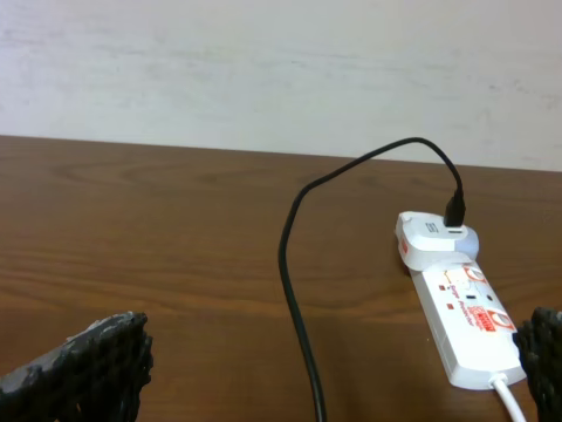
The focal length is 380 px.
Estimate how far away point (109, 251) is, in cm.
38.8
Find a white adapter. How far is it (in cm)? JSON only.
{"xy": [473, 327], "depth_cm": 30.1}
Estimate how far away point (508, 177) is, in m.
0.616
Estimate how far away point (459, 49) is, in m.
0.553
